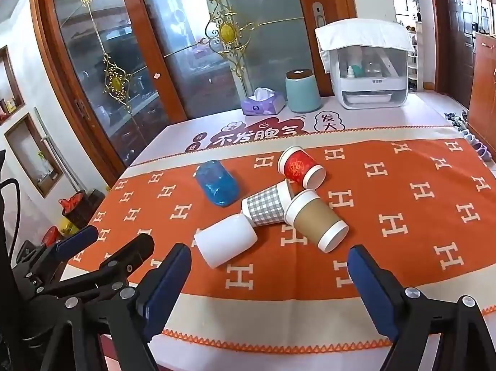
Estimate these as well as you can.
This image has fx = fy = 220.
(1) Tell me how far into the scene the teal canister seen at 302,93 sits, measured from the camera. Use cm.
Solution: 67.2
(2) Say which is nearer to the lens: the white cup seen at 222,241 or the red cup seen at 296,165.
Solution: white cup
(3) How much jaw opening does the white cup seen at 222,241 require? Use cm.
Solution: 6.3
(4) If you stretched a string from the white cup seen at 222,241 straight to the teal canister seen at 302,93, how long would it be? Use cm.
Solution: 55.2
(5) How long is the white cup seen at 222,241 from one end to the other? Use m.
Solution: 0.094
